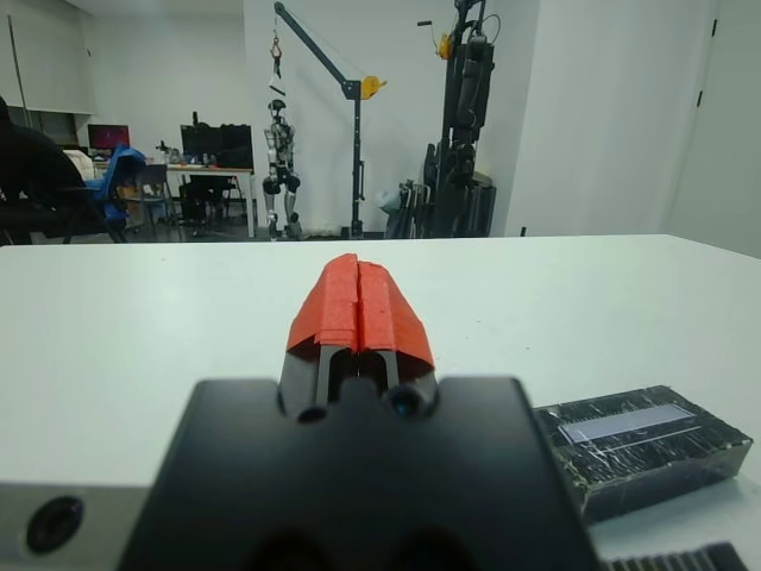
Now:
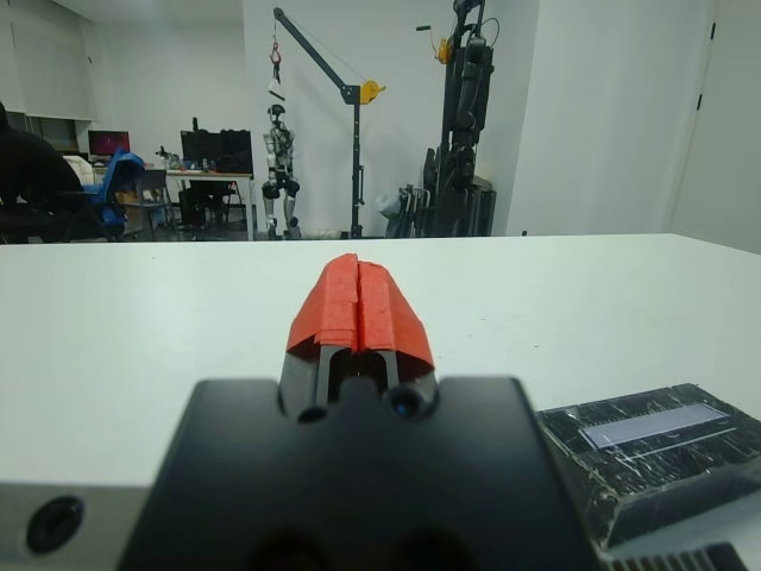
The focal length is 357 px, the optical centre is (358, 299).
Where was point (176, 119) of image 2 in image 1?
[176, 113]
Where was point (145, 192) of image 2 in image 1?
[145, 186]
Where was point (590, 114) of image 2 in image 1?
[590, 111]
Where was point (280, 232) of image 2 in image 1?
[280, 227]
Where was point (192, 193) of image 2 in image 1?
[192, 187]
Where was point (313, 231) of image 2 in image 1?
[313, 226]
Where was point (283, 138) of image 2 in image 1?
[284, 133]
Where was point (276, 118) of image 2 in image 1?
[277, 113]
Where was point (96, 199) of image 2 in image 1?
[98, 194]
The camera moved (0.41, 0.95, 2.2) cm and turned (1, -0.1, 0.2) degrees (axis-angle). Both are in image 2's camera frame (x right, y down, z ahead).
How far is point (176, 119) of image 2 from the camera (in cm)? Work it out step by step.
Same point in image 1: (176, 113)
Lens distortion: small
With the camera's turn undone = (176, 113) rotated by (-1, 0.1, -0.2) degrees = (178, 122)
Disparity in y = 122 - 119 = 3 px, too small to triangulate
Depth by eye ≈ 328.0 cm
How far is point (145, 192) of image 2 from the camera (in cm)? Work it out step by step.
Same point in image 1: (145, 186)
Lens distortion: small
With the camera's turn undone = (145, 186) rotated by (-1, 0.1, -0.2) degrees = (147, 194)
Disparity in x = 147 - 145 = 2 px, too small to triangulate
Depth by eye ≈ 288.8 cm
